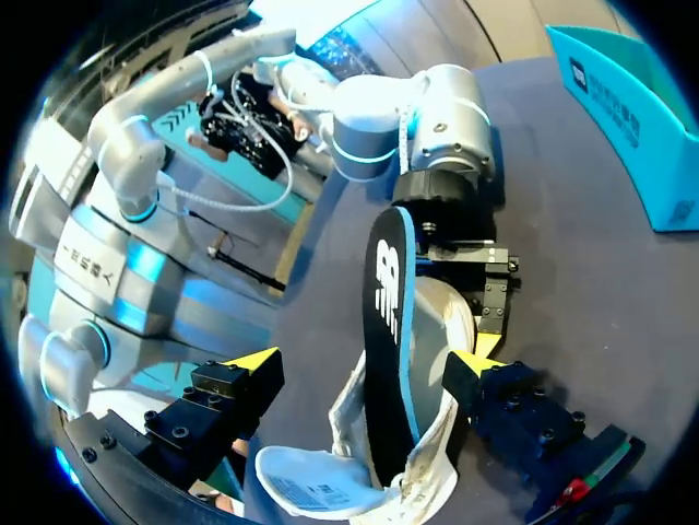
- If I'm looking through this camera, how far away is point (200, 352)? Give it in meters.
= 0.581
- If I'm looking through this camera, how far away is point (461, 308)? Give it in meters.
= 0.156
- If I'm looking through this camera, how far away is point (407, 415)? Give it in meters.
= 0.115
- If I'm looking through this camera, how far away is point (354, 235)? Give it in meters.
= 0.407
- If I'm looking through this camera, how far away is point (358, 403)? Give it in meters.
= 0.163
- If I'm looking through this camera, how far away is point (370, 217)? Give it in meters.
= 0.399
